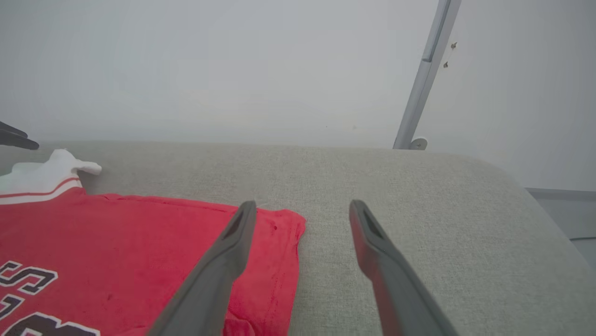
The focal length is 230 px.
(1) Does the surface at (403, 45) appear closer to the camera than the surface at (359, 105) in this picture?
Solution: Yes.
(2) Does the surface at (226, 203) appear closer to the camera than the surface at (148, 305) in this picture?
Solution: No.
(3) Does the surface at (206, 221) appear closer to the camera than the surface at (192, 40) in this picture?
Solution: Yes.
